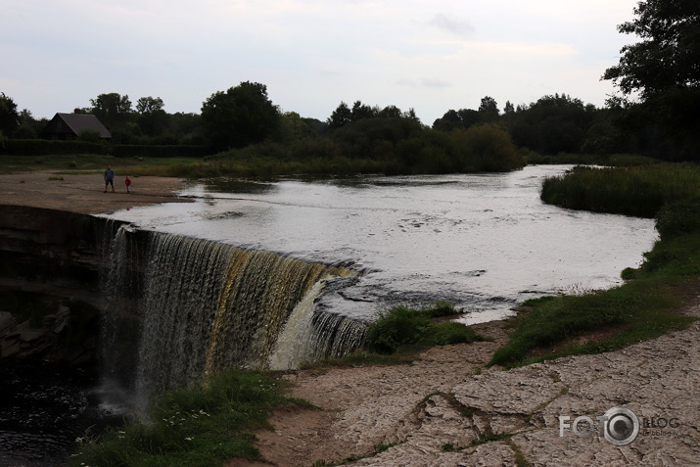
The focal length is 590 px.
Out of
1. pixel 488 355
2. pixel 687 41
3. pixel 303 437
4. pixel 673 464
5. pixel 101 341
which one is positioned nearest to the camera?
pixel 673 464

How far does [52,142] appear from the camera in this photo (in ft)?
163

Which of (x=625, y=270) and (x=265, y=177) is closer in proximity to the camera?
(x=625, y=270)

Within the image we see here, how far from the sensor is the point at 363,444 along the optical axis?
212 inches

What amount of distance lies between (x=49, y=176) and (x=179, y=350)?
23.7 metres

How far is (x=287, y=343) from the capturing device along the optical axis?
11008 mm

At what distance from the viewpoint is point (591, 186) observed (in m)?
25.3

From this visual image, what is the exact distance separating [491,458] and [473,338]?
4290 millimetres

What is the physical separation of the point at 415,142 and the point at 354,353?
46669mm

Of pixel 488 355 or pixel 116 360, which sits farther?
pixel 116 360

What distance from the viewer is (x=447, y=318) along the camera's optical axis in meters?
10.1

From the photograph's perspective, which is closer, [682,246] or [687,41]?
[682,246]

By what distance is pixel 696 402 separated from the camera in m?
5.20

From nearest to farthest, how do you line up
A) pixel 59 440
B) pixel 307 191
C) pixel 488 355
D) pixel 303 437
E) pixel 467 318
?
pixel 303 437
pixel 488 355
pixel 467 318
pixel 59 440
pixel 307 191

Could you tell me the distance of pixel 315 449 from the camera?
5480mm

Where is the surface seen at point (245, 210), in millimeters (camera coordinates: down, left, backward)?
(-945, 4214, -23922)

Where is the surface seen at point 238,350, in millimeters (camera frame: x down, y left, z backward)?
(2682, 2548, -13578)

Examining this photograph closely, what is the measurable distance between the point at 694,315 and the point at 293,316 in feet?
22.4

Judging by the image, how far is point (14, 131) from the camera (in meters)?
56.2

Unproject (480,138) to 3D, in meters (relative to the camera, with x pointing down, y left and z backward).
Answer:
(-9.13, -12.52, -57.19)

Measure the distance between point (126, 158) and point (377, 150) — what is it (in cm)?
2376

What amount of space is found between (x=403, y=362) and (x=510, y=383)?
200 cm

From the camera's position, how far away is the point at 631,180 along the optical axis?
24.6m
